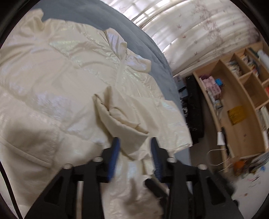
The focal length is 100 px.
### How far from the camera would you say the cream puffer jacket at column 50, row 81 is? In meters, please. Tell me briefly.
Roughly 0.11 m.

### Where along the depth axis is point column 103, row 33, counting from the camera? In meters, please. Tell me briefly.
Somewhere near 0.23 m.

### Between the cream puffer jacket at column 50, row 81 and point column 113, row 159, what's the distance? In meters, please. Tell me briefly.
That's roughly 0.14 m.

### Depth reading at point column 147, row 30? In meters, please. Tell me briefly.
Point column 147, row 30 sits about 0.90 m away.

